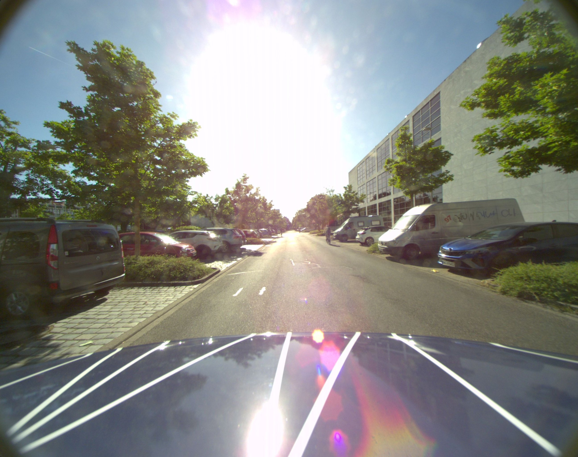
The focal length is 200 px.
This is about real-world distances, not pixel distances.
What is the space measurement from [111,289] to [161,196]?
129 inches

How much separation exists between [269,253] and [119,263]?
349 inches

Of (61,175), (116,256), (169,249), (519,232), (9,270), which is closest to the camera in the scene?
(9,270)

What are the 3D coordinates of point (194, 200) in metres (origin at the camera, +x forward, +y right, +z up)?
(25.76, -12.15, 3.77)

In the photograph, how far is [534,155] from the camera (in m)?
4.96

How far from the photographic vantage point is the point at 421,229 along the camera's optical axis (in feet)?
31.0

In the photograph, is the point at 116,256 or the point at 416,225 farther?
the point at 416,225

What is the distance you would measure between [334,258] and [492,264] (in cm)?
556

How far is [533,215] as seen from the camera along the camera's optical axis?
13019 millimetres

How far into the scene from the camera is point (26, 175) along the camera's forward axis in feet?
33.2

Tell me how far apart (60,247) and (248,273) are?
499 cm

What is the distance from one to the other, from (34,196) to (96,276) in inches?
370

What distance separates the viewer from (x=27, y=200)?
10.3 metres

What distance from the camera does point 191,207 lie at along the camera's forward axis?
24.9 m

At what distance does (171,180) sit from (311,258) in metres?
6.89

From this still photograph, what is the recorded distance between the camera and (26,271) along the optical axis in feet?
11.6

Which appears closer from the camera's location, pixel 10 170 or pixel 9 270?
pixel 9 270

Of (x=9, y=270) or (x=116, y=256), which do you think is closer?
(x=9, y=270)

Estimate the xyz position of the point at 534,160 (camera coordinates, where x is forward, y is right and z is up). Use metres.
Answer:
(4.96, 5.98, 1.72)

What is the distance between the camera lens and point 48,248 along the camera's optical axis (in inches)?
148

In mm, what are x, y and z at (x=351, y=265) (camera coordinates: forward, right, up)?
(8163, 2462, -1381)

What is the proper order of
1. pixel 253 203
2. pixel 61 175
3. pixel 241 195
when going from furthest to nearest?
1. pixel 241 195
2. pixel 253 203
3. pixel 61 175

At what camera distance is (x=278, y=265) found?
908 cm
